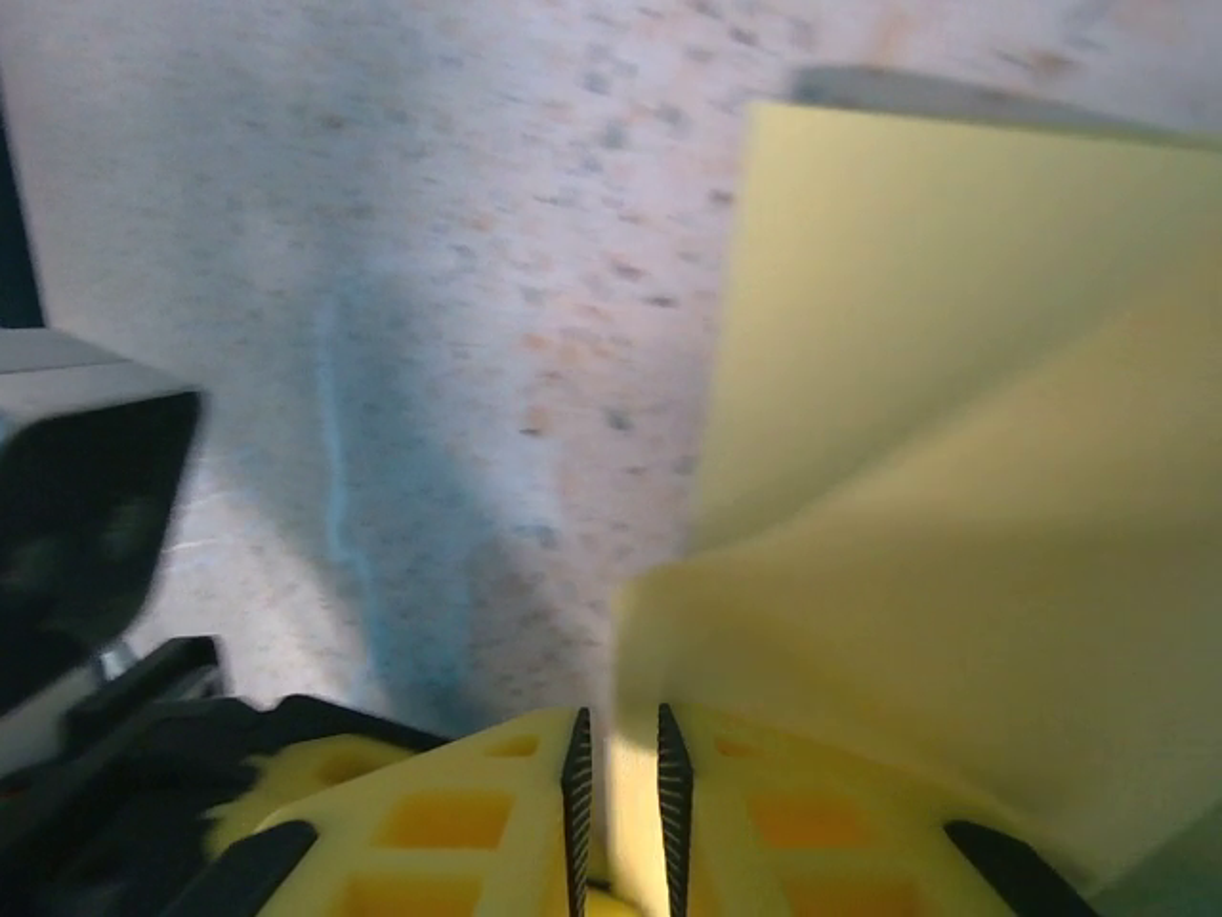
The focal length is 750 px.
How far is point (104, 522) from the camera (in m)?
0.104
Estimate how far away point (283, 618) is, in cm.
22.9
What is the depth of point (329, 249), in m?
0.155
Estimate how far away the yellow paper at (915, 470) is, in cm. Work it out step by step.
Real size: about 5.9 cm
Edges: (915, 121), (915, 768)
Apparent size = 768 - 121 = 647 px
Distance = focal length * real size / apparent size = 750 * 5.9 / 647 = 6.8 cm
